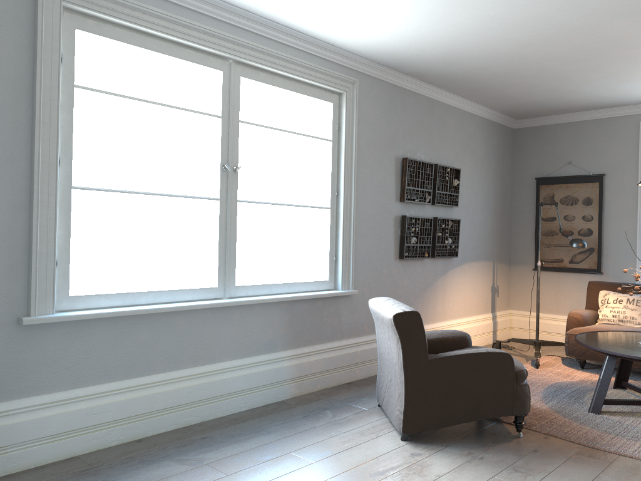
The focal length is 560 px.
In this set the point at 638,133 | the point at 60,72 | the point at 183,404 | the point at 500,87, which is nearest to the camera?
the point at 60,72

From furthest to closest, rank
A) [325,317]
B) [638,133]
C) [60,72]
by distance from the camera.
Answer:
[638,133] → [325,317] → [60,72]

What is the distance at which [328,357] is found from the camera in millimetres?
4489

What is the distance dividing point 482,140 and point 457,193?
3.06 feet

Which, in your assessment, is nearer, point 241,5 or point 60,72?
point 60,72

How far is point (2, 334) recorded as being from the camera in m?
2.77

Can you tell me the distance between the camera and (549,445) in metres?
3.33

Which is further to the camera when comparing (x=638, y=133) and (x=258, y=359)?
(x=638, y=133)

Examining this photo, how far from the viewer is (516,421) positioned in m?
3.47

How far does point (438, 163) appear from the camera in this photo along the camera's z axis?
574 centimetres

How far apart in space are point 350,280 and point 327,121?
1.37 metres

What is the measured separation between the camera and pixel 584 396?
14.2 feet

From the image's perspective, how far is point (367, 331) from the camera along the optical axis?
16.2 feet

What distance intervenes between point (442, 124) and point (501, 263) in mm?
2077

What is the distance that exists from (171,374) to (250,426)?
60 cm

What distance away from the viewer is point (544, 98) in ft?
19.2

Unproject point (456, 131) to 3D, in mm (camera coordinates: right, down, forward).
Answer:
(1463, -1133, 5991)

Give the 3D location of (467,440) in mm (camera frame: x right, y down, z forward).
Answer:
(898, 1241, 3382)

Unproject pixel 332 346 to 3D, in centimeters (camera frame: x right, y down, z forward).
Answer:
(9, 89, 455)

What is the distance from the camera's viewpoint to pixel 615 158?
6.24m

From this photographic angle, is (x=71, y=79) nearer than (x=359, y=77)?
Yes

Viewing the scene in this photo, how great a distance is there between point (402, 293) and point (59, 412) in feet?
10.6

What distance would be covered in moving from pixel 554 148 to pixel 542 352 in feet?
8.00
